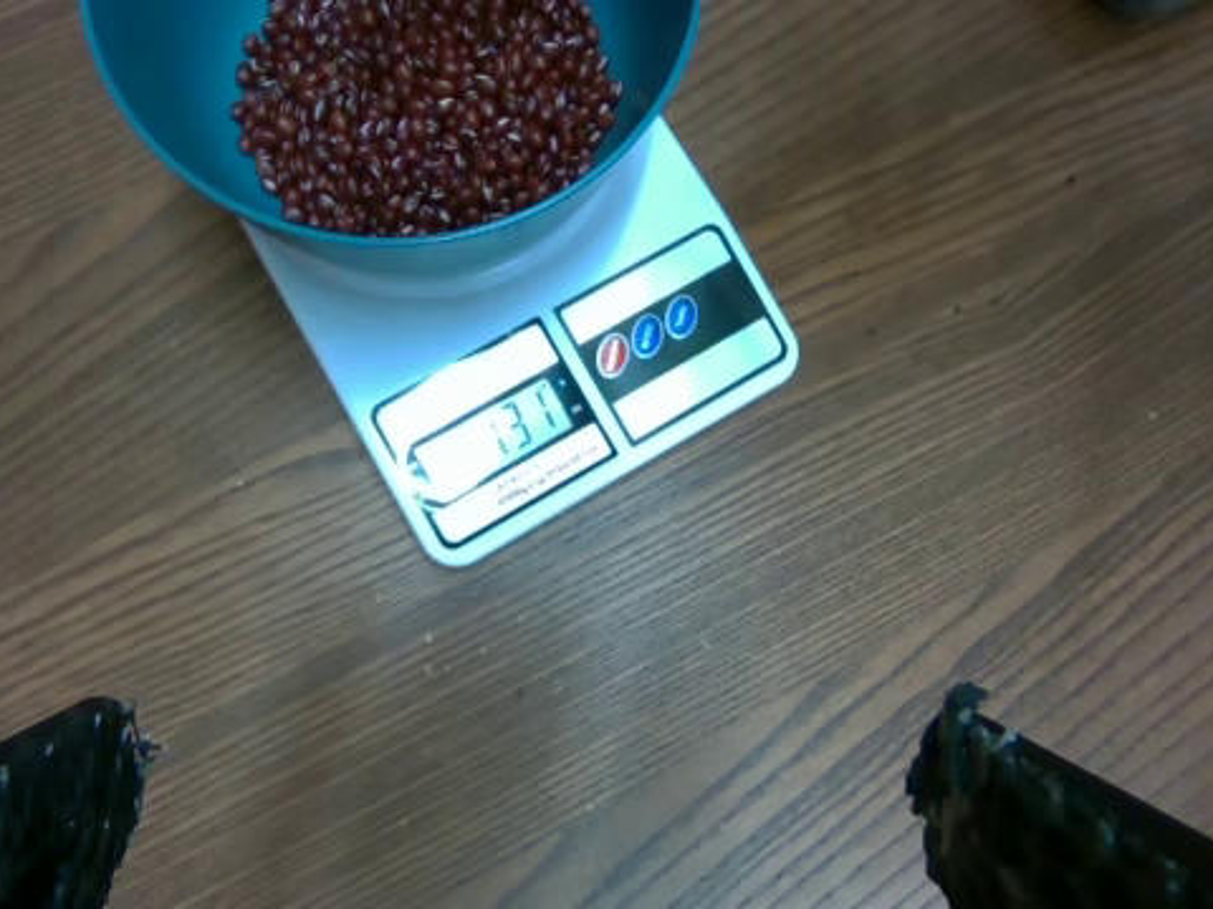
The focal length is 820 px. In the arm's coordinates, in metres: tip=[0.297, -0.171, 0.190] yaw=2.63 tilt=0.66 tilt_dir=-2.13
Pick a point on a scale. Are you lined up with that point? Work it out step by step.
Scale: pixel (577, 402)
Spot straight below the gripper: (514, 663)
Gap right in the image ≈ 0.019 m
Gap up in the image ≈ 0.090 m
Image right, in the arm's axes = (cos(yaw), sin(yaw)) = (cos(2.63), sin(2.63)) = (-0.872, 0.490)
Image up, in the arm's axes = (-sin(yaw), cos(yaw)) = (-0.490, -0.872)
Move = gap right * image right + gap up * image up = 0.019 * (-0.872, 0.490) + 0.090 * (-0.490, -0.872) = (-0.061, -0.069) m
Goal = tip + move = (0.297, -0.171) + (-0.061, -0.069) = (0.236, -0.240) m
Distance to move = sqrt((-0.061)^2 + (-0.069)^2) = 0.092 m
Lined up (within 0.02 m)? 0.092 >= 0.02, so no
